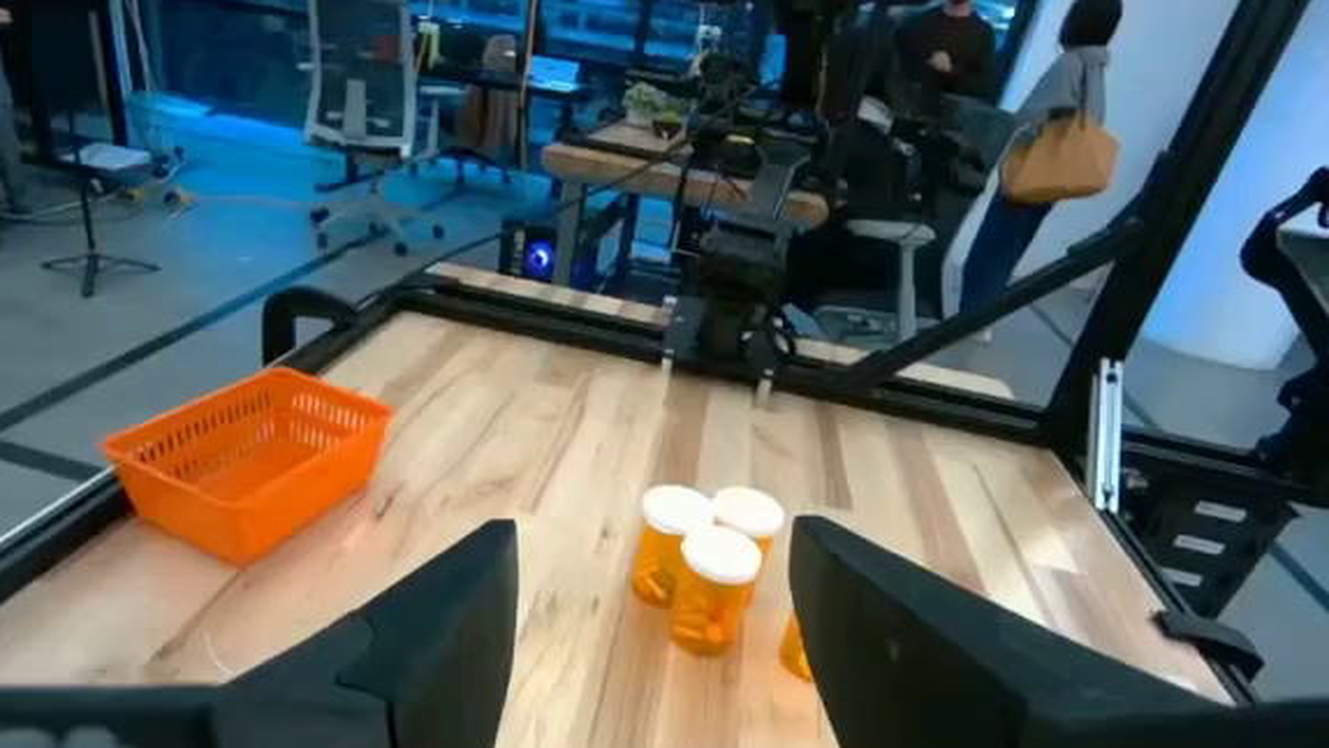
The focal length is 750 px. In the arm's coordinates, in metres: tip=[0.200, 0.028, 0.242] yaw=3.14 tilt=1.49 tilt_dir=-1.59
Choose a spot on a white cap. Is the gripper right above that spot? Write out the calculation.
White cap: at (718, 552)
Going straight down, the gripper lands: below the image
Gap right in the image ~ 0.089 m
Gap up in the image ~ 0.262 m
Image right, in the arm's axes = (cos(yaw), sin(yaw)) = (cos(3.14), sin(3.14)) = (-1.000, 0.002)
Image up, in the arm's axes = (-sin(yaw), cos(yaw)) = (-0.002, -1.000)
Move = gap right * image right + gap up * image up = 0.089 * (-1.000, 0.002) + 0.262 * (-0.002, -1.000) = (-0.090, -0.262) m
Target = tip + move = (0.200, 0.028) + (-0.090, -0.262) = (0.110, -0.234) m
Distance to move = sqrt((-0.090)**2 + (-0.262)**2) = 0.277 m
Lined up (within 0.02 m)? 0.277 >= 0.02, so no
